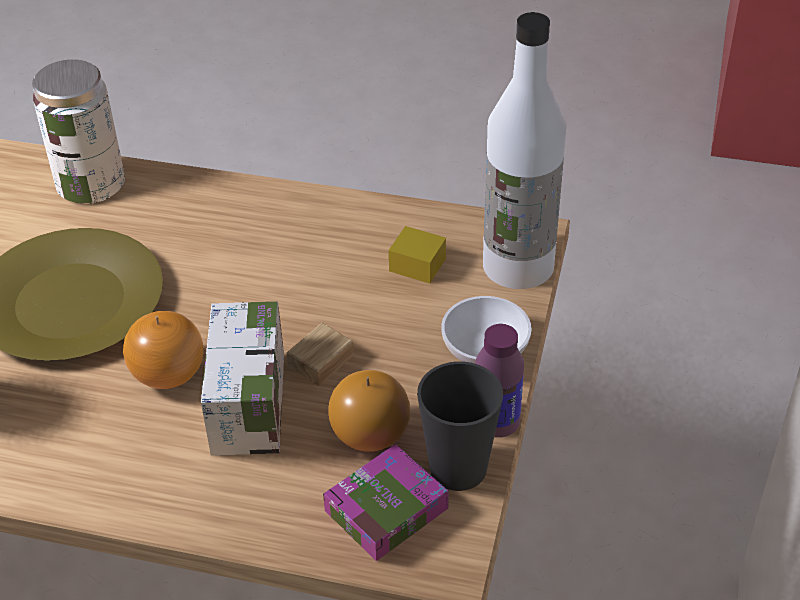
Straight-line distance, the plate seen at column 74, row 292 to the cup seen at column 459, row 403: 0.45 meters.
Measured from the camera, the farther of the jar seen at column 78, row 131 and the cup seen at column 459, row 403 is the jar.
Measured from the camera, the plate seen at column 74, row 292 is 1.38 meters away.
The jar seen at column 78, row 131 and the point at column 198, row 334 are 0.30 meters apart.
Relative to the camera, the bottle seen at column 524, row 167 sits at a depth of 1.26 meters.
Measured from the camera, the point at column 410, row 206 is 1.47 meters away.
